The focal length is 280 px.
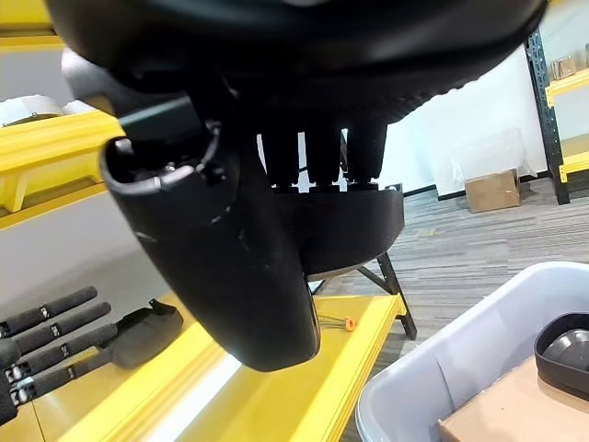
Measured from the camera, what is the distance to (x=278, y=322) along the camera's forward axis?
0.073 meters

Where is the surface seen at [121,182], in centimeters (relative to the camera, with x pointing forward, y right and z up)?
(5.4, -3.3, 0.9)

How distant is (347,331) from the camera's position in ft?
2.833

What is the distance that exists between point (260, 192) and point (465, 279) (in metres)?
1.263

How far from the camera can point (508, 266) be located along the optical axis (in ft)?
3.434

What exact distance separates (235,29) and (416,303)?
1225mm

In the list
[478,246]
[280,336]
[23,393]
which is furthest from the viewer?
[478,246]

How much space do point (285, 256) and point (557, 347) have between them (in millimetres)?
478

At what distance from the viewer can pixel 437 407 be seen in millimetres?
356

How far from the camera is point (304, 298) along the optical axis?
0.250 ft

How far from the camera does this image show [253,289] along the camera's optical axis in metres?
0.067

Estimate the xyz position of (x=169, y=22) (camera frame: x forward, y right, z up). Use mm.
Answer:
(43, -19, 32)

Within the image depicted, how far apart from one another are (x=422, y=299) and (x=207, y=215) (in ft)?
3.992

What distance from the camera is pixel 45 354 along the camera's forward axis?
0.239 metres

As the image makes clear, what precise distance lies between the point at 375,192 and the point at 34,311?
315mm

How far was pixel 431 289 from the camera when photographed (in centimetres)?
113.7

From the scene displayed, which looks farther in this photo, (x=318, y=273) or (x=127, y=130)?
(x=318, y=273)

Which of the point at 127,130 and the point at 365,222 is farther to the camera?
the point at 365,222

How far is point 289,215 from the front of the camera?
0.077m

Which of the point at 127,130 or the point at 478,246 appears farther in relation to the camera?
the point at 478,246

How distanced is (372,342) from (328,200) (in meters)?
0.798

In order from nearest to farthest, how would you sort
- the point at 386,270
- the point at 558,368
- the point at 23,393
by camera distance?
1. the point at 23,393
2. the point at 558,368
3. the point at 386,270

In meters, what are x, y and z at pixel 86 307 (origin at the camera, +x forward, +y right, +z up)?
(0.289, -0.218, -0.081)
